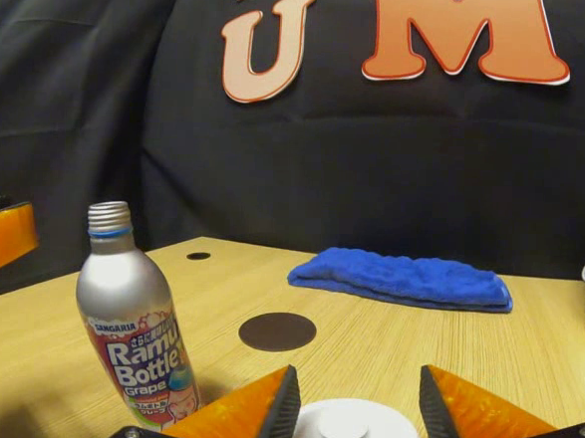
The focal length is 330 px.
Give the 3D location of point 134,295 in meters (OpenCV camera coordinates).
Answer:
(-0.081, 0.040, 0.146)

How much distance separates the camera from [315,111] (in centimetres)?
56.6

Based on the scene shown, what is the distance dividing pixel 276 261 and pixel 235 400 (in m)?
0.486

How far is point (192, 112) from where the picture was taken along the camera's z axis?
2.377 feet

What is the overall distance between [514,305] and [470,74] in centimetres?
39.2

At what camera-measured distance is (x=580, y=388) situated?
16.3 centimetres

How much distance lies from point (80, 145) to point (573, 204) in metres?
1.082

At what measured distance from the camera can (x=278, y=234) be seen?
0.694m

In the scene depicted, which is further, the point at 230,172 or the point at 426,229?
the point at 230,172

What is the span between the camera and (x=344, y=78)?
51.9cm

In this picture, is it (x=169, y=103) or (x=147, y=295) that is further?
(x=169, y=103)

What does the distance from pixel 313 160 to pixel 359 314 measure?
1.108ft

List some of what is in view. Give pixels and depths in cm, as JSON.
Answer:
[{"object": "bottle", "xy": [134, 322], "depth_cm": 14.4}, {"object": "table", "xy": [533, 364], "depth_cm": 21.9}, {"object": "folded blue towel", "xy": [403, 280], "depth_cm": 41.3}, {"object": "dark round coaster", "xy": [278, 330], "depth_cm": 34.5}]

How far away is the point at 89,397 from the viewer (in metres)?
0.211

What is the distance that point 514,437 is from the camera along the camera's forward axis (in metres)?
0.060

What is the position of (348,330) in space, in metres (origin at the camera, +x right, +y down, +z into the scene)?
(0.059, 0.138, 0.336)

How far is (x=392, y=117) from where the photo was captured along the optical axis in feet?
1.625

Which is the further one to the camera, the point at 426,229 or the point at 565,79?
the point at 426,229
